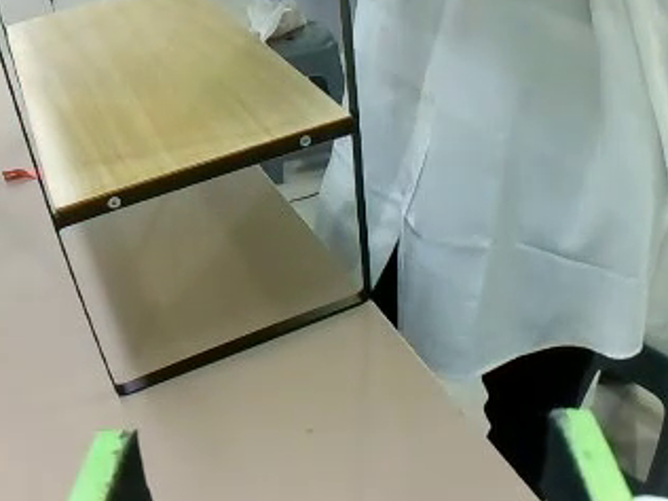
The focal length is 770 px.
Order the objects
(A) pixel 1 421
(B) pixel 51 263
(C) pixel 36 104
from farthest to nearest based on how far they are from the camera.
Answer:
1. (B) pixel 51 263
2. (C) pixel 36 104
3. (A) pixel 1 421

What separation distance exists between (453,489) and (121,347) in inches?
10.81

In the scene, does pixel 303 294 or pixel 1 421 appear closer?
pixel 1 421

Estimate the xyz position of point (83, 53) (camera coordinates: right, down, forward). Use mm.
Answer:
(-221, -173, 632)

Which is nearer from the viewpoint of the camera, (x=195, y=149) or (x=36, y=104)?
(x=195, y=149)

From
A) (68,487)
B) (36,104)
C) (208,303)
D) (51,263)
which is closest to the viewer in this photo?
(68,487)

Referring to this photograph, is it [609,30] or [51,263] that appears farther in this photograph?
[51,263]

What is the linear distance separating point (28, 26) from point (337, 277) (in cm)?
41.5

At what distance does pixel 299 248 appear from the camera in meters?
0.651

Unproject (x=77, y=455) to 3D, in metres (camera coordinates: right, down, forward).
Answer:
(-0.173, 0.140, 0.485)

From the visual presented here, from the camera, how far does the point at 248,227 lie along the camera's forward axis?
2.244ft

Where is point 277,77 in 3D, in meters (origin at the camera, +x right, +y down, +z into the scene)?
(-0.041, -0.127, 0.550)

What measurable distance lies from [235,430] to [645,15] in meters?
0.382

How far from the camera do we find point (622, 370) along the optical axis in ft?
3.920

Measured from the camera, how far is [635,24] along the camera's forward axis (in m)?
0.449

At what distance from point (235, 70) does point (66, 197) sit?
0.186m

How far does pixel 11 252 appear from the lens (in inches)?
26.65

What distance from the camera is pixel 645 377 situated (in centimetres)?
115.1

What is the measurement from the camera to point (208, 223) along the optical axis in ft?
2.274

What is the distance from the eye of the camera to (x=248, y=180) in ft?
2.445

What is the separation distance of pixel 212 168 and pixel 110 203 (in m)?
0.067

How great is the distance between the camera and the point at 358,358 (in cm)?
54.3

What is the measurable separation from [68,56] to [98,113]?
137 millimetres
